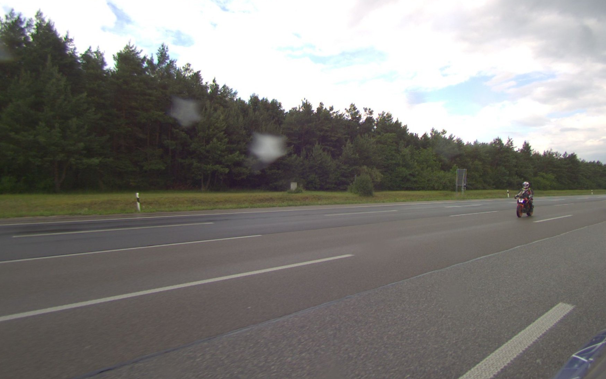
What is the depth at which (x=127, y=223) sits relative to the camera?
1281 centimetres

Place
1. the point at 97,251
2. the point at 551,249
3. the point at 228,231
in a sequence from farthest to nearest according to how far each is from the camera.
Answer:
the point at 228,231, the point at 551,249, the point at 97,251

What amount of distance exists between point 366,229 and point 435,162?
52.3 metres

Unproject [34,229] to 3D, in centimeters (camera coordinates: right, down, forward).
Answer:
(-849, 122, 1102)

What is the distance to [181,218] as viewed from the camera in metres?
15.0

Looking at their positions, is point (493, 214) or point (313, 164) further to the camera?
point (313, 164)

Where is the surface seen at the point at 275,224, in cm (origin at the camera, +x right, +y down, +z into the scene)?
(-101, 122, 1266)

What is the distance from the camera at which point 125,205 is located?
22050mm

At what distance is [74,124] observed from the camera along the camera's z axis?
23882mm

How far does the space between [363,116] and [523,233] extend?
2281 inches

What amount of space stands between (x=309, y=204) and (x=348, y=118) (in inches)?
1771

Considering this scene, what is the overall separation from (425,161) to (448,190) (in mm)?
9274

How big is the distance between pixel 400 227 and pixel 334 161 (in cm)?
3274

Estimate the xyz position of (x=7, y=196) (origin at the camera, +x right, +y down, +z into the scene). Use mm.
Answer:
(-18460, 395, 21708)

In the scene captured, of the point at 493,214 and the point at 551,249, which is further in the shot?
the point at 493,214

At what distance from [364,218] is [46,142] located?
20986 millimetres

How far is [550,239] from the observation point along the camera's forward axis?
951cm

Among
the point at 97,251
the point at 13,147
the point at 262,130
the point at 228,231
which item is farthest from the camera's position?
the point at 262,130

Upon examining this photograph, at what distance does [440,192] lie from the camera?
48222mm

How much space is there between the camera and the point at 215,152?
32730mm

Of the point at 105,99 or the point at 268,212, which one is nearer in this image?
the point at 268,212

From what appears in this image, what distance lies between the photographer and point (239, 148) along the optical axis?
1528 inches

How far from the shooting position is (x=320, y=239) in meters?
9.34
